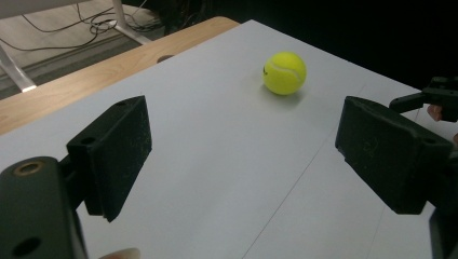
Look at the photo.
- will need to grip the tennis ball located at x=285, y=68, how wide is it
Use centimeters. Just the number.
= 6.2
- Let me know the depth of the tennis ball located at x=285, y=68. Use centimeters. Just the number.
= 33.7
